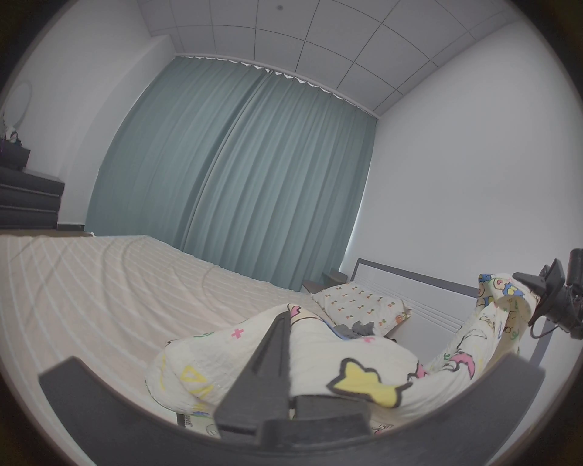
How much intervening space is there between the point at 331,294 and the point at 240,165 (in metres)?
1.498

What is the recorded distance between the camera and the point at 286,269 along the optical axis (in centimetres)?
164.5

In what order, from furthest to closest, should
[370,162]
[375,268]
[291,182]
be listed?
[370,162]
[291,182]
[375,268]

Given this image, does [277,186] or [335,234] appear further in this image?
[335,234]

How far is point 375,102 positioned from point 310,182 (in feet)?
5.155

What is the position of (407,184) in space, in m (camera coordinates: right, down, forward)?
(0.970, -0.403, 1.092)

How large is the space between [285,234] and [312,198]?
498 millimetres

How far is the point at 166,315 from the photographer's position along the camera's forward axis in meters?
0.434

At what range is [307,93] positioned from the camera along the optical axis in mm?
1657

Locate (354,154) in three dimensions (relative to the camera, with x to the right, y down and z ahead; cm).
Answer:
(81.0, -98.2, 176.8)

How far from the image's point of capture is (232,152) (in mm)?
1504

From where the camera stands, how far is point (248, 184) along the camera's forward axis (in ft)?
5.095

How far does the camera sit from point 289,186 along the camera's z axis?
1.633m

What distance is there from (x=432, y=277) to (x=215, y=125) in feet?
7.536

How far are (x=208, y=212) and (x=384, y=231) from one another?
5.435 ft

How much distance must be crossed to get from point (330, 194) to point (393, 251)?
0.942 m

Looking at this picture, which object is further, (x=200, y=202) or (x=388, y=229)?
(x=200, y=202)

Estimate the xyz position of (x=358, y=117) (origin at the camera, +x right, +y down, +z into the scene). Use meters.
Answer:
(0.951, -1.604, 1.787)

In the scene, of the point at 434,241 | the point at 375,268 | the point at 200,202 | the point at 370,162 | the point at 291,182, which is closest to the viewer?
the point at 434,241

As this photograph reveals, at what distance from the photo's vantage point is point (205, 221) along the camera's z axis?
1.463 m

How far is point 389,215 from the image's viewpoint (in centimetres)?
122.2

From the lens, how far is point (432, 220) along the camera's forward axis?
2.547 ft

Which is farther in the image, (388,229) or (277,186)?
(277,186)
